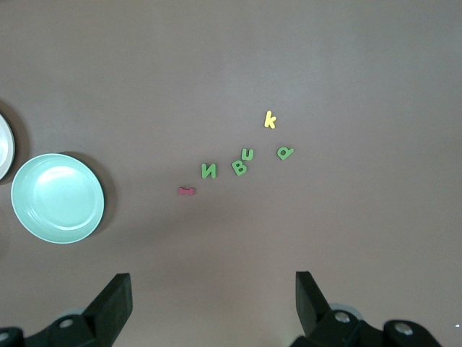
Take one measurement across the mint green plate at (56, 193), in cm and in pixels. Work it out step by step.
Physical span ≈ 19.8 cm
Edge pixels: (57, 154), (57, 243)
Span in the image = 243 - 154 = 89 px
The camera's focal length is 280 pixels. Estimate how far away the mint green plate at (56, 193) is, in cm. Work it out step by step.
Depth = focal length · physical span / span in the image = 280 · 19.8 / 89 = 62.3 cm
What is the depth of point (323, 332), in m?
0.095
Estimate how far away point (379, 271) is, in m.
0.646
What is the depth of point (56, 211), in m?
0.619
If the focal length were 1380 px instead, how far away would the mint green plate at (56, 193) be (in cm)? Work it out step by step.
Depth = focal length · physical span / span in the image = 1380 · 19.8 / 89 = 307.0 cm
